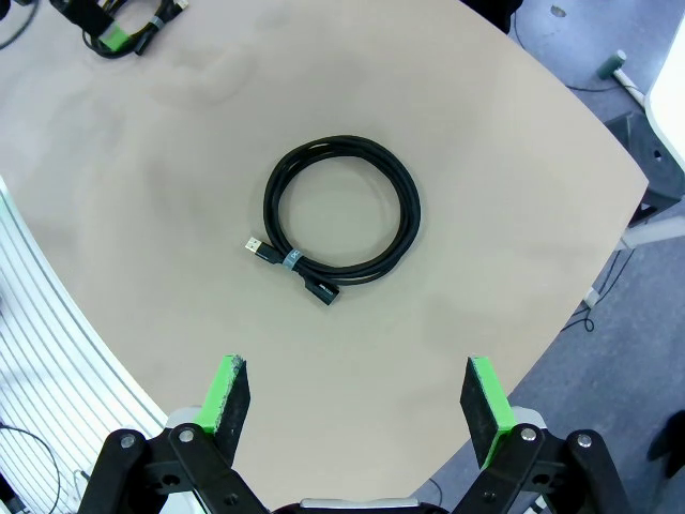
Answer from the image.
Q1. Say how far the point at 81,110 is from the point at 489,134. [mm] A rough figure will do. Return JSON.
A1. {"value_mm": 507}

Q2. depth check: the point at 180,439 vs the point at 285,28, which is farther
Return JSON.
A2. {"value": "point at 285,28"}

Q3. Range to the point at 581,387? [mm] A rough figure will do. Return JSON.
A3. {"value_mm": 1197}

